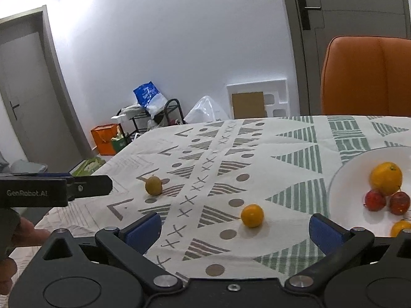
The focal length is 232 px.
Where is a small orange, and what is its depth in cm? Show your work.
Pixel: (252, 215)
Opposite edges: (250, 204), (254, 228)
Size in pixels = √((254 − 250)² + (228 − 204)²) = 24 px
Physical size ≈ 2.6 cm
Depth = focal length × physical size / size in pixels = 232 × 2.6 / 24 = 25.1 cm
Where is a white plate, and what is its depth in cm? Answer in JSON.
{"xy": [348, 172], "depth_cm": 23.4}
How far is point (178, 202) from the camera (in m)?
0.292
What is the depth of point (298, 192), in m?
0.265
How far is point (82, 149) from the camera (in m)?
2.393
